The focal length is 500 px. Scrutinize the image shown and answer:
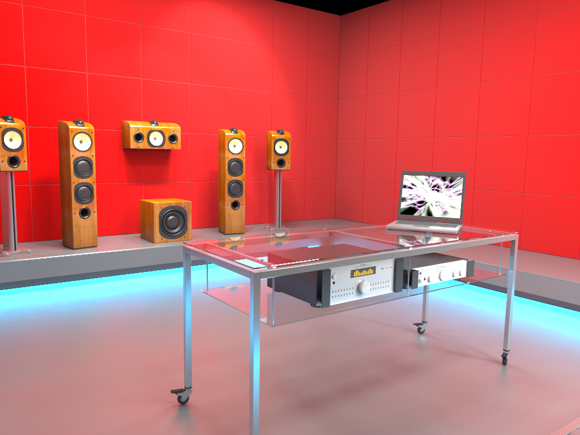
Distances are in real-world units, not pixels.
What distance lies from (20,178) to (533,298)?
4279 mm

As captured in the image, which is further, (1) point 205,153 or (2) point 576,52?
(1) point 205,153

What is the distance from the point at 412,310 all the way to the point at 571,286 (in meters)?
1.05

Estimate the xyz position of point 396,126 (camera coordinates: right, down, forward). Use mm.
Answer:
(1175, -1007, 5529)

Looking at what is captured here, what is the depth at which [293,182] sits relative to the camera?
19.7 ft

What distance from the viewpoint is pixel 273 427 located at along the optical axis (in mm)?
1944

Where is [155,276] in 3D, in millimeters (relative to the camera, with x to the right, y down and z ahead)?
(-1150, 501, 4294)

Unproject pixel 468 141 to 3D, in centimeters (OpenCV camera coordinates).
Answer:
(171, -72, 482)

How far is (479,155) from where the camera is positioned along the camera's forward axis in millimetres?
4727

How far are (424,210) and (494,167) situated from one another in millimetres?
2298

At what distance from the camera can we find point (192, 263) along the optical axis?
185 inches

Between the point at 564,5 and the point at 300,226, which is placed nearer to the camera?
the point at 564,5

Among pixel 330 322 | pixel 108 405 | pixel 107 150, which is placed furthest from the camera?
pixel 107 150

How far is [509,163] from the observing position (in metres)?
4.49

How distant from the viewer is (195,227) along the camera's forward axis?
17.5 ft

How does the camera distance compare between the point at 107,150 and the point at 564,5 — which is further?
the point at 107,150

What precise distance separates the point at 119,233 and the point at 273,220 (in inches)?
70.7

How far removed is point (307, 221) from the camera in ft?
19.9

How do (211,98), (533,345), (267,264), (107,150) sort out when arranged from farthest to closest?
(211,98) > (107,150) > (533,345) > (267,264)

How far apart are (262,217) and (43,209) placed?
231cm

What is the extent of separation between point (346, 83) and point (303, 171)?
3.94 ft

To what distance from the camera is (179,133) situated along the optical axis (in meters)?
4.86

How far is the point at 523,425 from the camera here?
199 cm
